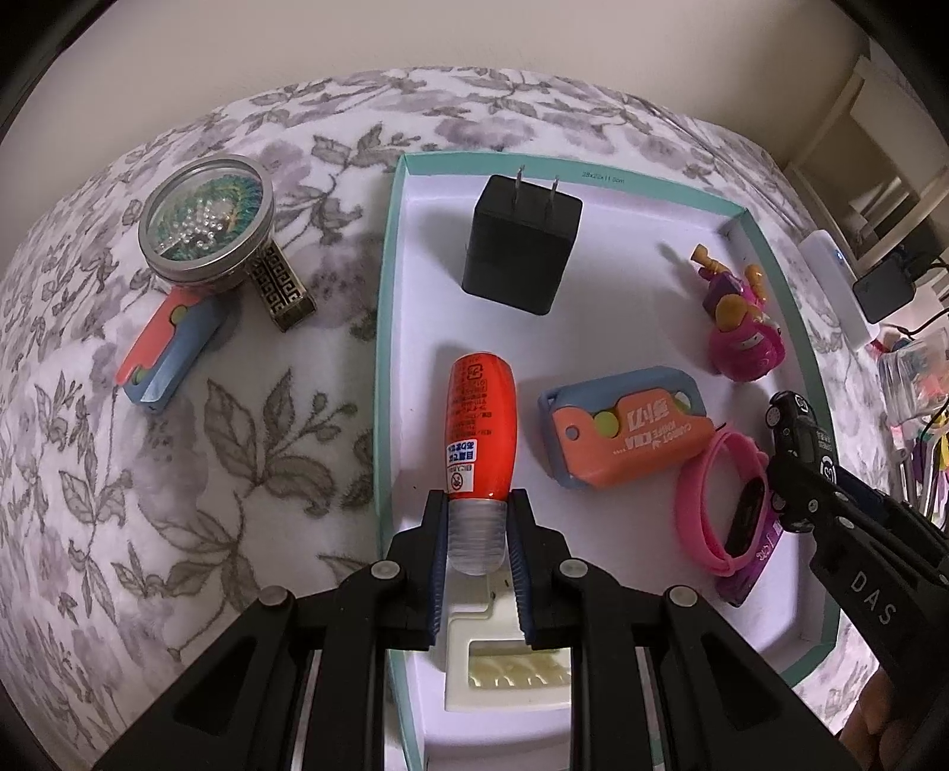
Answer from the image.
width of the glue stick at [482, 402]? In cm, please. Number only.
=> 2.2
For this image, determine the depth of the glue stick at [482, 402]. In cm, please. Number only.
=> 12.0
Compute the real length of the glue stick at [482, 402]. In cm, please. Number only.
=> 7.7
